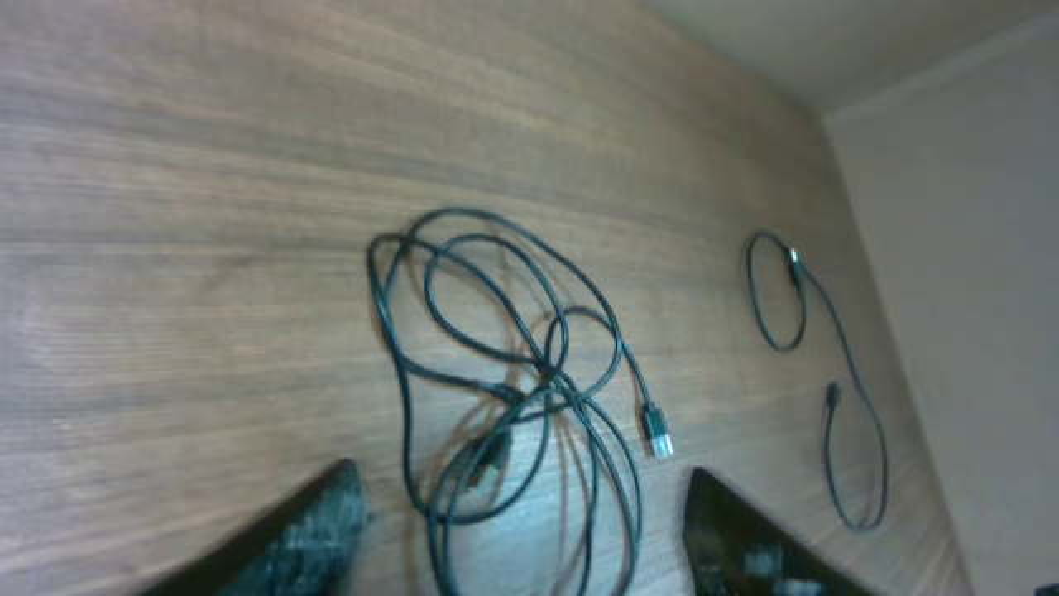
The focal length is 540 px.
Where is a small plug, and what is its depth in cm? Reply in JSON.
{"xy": [656, 431], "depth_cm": 34.4}
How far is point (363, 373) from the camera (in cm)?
23.3
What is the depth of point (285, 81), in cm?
24.6
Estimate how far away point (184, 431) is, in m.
0.184
